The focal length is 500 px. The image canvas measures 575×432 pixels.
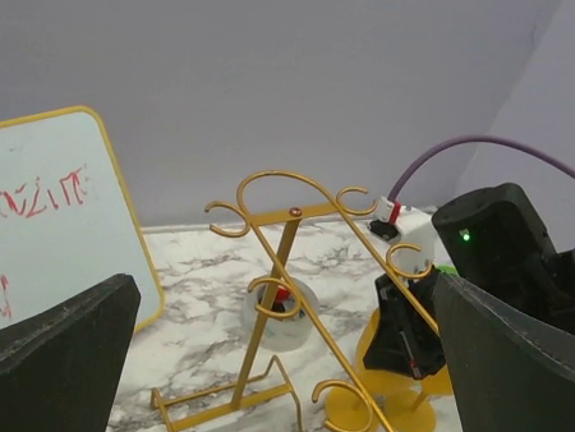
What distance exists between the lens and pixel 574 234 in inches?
35.14

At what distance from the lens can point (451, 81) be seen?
901mm

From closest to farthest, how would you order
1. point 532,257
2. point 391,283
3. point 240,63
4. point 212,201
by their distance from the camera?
point 532,257 → point 391,283 → point 240,63 → point 212,201

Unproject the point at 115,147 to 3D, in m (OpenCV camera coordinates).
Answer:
(-0.241, -0.096, 0.716)

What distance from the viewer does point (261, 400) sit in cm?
57.7

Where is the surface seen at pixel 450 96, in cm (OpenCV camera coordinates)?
(30.5, -22.3, 92.5)

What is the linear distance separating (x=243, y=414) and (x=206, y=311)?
16.7 centimetres

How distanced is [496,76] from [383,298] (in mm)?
669

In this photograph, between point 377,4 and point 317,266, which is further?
point 317,266

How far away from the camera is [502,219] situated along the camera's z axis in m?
0.361

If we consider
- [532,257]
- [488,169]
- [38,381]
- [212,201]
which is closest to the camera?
[38,381]

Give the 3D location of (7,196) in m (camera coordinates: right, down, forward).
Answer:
(-0.290, -0.020, 0.527)

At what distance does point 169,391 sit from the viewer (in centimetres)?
60.6

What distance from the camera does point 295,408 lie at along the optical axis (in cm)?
63.2

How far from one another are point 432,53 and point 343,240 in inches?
14.37

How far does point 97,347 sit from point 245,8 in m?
0.614

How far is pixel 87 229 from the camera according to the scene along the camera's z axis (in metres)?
0.590

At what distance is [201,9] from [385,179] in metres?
0.516

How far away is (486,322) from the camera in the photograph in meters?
0.107

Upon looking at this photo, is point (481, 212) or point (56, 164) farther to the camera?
point (56, 164)

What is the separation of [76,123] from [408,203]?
723mm

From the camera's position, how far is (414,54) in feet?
2.703

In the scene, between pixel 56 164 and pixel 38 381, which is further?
pixel 56 164
